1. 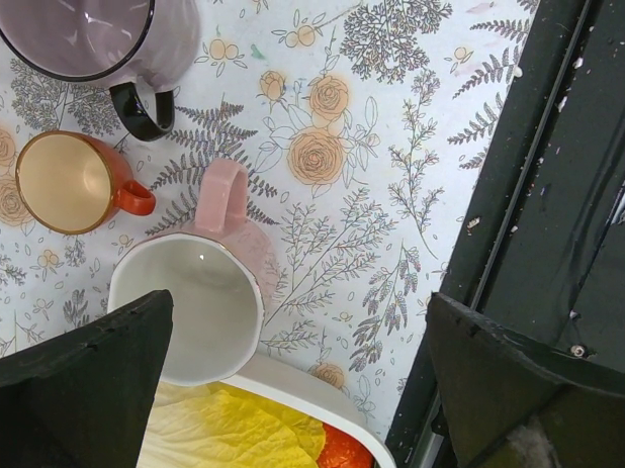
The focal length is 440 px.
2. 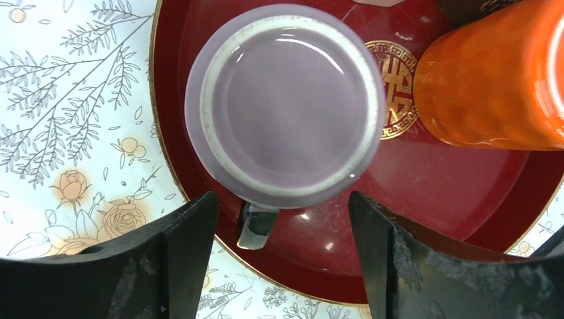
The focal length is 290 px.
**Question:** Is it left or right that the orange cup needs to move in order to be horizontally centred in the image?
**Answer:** left

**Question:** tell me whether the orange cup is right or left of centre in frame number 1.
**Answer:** left

